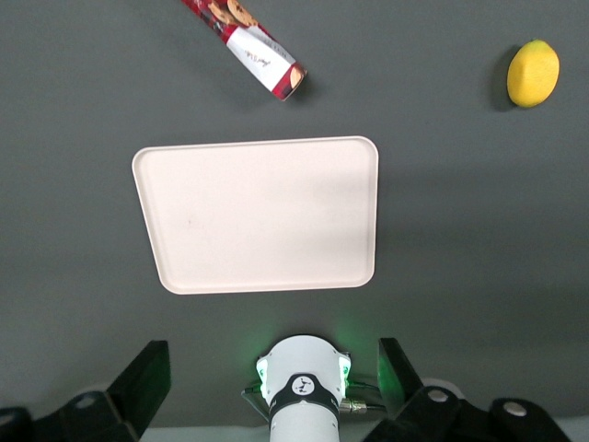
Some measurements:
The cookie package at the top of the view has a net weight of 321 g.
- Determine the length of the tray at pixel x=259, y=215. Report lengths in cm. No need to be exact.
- about 37 centimetres
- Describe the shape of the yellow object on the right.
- It is a rounded oval, like a lemon.
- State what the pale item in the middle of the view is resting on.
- The pale tray is resting on a dark grey surface.
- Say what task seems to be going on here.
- A robot seems to be set up to pick up items from the table, perhaps to place them on the tray.
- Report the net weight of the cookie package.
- The cookie package has a net weight of 321 g.
